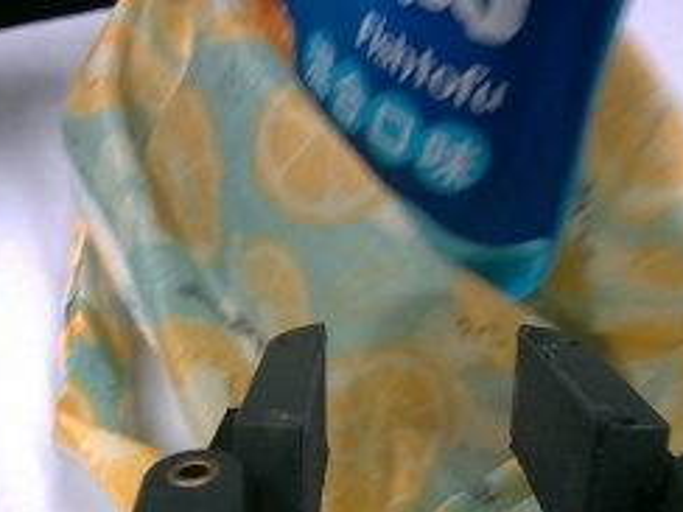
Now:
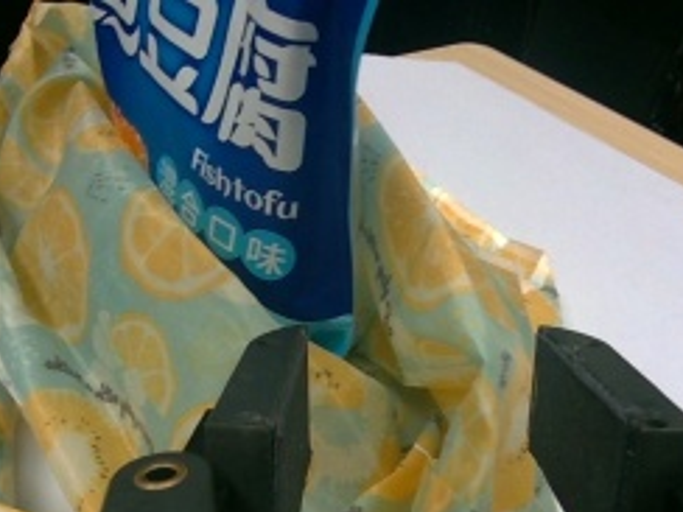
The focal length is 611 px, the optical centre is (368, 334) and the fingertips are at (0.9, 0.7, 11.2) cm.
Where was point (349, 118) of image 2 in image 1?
out of view
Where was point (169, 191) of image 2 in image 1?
[320, 78]
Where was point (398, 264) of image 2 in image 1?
[607, 168]
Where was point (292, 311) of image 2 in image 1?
[474, 232]
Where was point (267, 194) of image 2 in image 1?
[468, 70]
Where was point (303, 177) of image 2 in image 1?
[521, 45]
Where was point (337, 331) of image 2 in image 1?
[523, 260]
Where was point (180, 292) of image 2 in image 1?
[323, 216]
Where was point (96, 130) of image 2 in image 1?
[230, 15]
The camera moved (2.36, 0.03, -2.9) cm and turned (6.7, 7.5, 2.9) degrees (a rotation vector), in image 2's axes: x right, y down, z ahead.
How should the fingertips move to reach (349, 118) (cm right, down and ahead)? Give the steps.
Match in image 1: out of view, so can't triangulate
Estimated depth ~ 14.1 cm
Right of the camera = (x - centre x) * depth / focal length = (349 - 368) * 14.1 / 611 = -0.4 cm
Down from the camera = (y - centre y) * depth / focal length = (118 - 334) * 14.1 / 611 = -5.0 cm
From the fingertips = (right, down, depth) - fingertips = (-0.4, -5.0, 14.1) - (0.9, 0.7, 11.2) = (-1.3, -5.7, 2.9) cm
Between the fingers? no
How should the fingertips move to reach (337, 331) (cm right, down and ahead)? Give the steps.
Match in image 1: (523, 260)
Lens distortion: small
Without the rotation = (523, 260) rotated by (-6.7, -7.5, -2.9) degrees = (437, 327)
Parallax in x = 437 - 337 = 100 px
Pixels from centre = 437 - 368 = 69 px
Depth = (focal length * move right - pixels from centre * move ahead) / parallax = (611 * 2.36 - 69 * (-2.9)) / 100 = (1441.96 - (-200.1)) / 100 = 1642.06 / 100 = 16.4 cm
Right of the camera = (x - centre x) * depth / focal length = (337 - 368) * 16.4 / 611 = -0.8 cm
Down from the camera = (y - centre y) * depth / focal length = (331 - 334) * 16.4 / 611 = -0.1 cm
From the fingertips = (right, down, depth) - fingertips = (-0.8, -0.1, 16.4) - (0.9, 0.7, 11.2) = (-1.7, -0.8, 5.2) cm
Between the fingers? no
